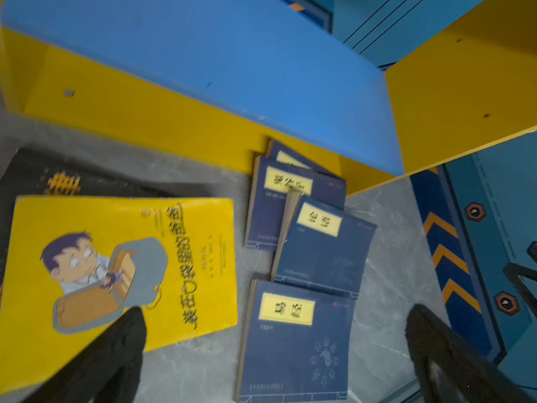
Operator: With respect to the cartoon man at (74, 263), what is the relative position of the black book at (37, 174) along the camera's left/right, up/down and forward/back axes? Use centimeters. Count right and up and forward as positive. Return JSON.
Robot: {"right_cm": -5, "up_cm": 8, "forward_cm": 1}
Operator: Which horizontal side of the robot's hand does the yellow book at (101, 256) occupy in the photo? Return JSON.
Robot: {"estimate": "left"}
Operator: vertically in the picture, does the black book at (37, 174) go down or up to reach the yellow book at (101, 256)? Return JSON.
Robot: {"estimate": "down"}
